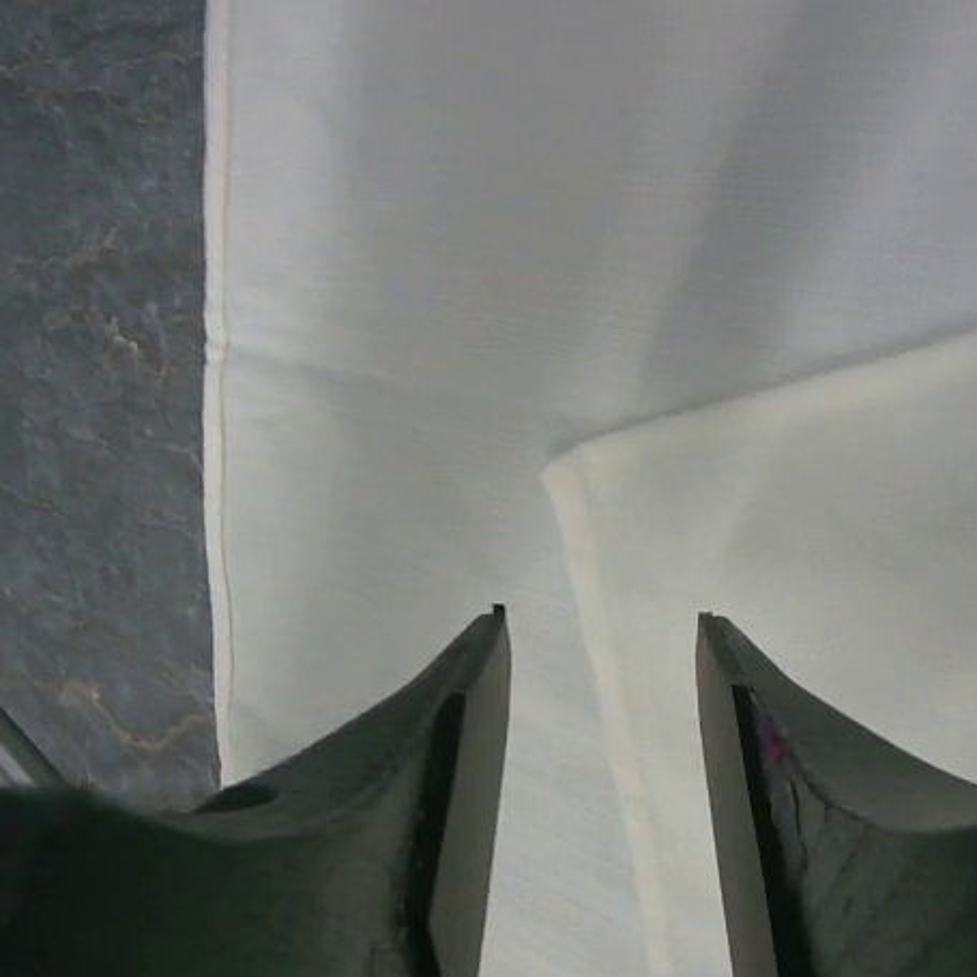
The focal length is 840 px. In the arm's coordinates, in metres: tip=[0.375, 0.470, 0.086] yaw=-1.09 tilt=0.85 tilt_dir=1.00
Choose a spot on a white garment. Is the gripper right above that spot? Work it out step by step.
White garment: at (516, 230)
Going straight down, the gripper lands at: (735, 566)
Error right in the image: about -0.060 m
Error up in the image: about 0.083 m
Image right, in the arm's axes = (cos(yaw), sin(yaw)) = (cos(-1.09), sin(-1.09)) = (0.462, -0.887)
Image up, in the arm's axes = (-sin(yaw), cos(yaw)) = (0.887, 0.462)
Move = error right * image right + error up * image up = -0.060 * (0.462, -0.887) + 0.083 * (0.887, 0.462) = (0.046, 0.092) m
Target = tip + move = (0.375, 0.470) + (0.046, 0.092) = (0.421, 0.562) m
Distance to move = sqrt(0.046^2 + 0.092^2) = 0.103 m
Lined up (within 0.02 m)? 0.103 >= 0.02, so no
